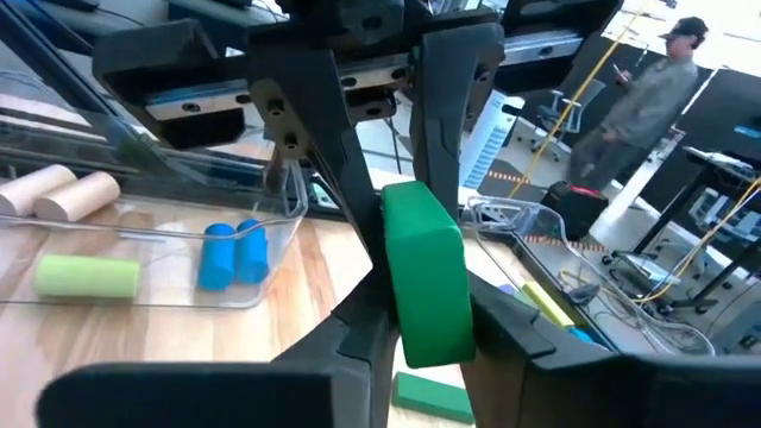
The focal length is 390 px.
Query: Which direction, right or left, is a sideways-moving arm going if it passes over the blue block at pixel (x=252, y=266) before the pale green block at pixel (x=69, y=275)?
Result: Left.
Query: If the blue block at pixel (x=252, y=266) were knocked directly away from the pale green block at pixel (x=69, y=275), would it slide toward the left or right edge of the picture?
Result: Right.
